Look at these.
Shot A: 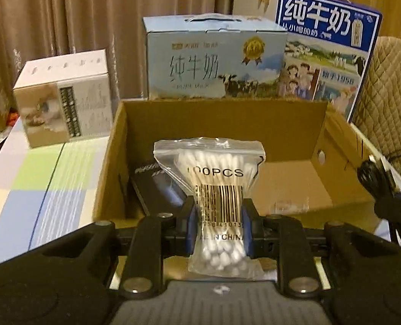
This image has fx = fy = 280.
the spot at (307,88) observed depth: 0.60 meters
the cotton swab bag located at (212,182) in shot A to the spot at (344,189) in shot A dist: 0.32 meters
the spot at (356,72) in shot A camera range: 0.53 meters
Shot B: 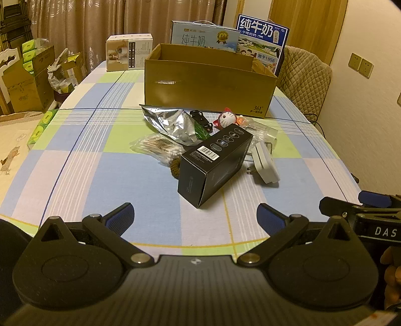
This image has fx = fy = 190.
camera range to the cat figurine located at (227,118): 0.40 meters
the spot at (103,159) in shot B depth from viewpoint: 0.31 meters
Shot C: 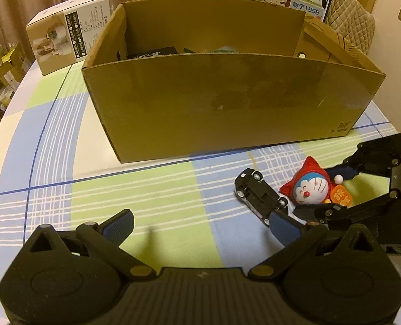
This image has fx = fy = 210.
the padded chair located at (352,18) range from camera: 0.47 meters
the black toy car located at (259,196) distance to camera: 0.19 meters
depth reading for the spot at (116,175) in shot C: 0.22 meters
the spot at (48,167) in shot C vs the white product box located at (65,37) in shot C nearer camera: The spot at (48,167) in shot C
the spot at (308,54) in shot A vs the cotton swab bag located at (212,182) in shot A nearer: The cotton swab bag located at (212,182) in shot A
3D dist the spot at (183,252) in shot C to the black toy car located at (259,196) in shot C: 0.09 meters
